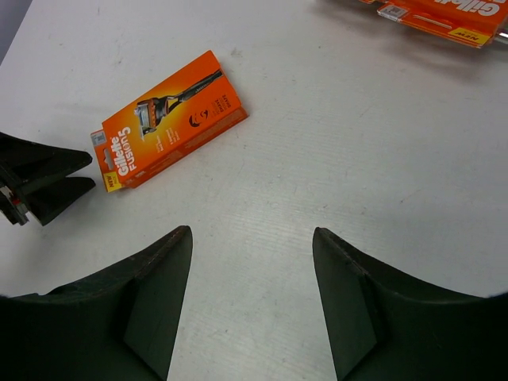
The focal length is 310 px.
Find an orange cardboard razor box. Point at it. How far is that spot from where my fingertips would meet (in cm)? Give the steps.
Where the fingertips would meet: at (246, 228), depth ≈ 14.9 cm
Orange cardboard razor box: at (189, 109), depth ≈ 37.0 cm
Forward = object depth − fingertip depth = 37.0 − 14.9 = 22.1 cm
Right of the fingertips ≈ -7.2 cm
Down from the fingertips ≈ -11.4 cm
Distance = √(forward² + right² + down²) = √(22.1² + (-7.2)² + (-11.4)²) = 25.9 cm
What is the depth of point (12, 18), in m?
0.617
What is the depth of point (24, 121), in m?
0.506
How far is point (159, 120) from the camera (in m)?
0.381
